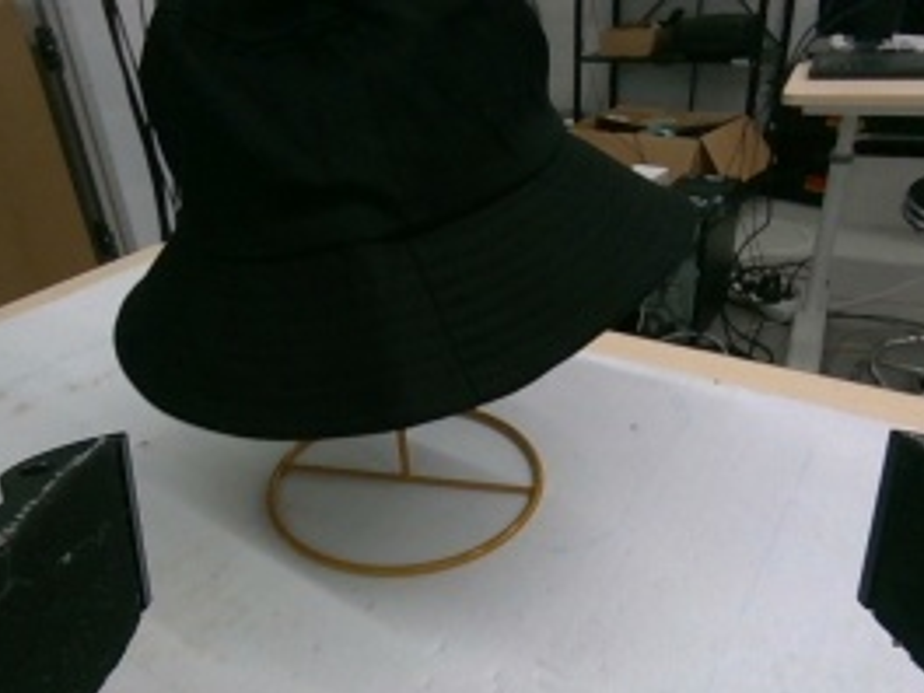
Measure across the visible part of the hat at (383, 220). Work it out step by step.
Physical size ≈ 20.6 cm
Endpoints: (180, 220), (694, 220)
Size in the image = 694 - 180 = 514 px
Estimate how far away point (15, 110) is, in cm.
168.8
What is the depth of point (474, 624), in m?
0.338
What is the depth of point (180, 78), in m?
0.264
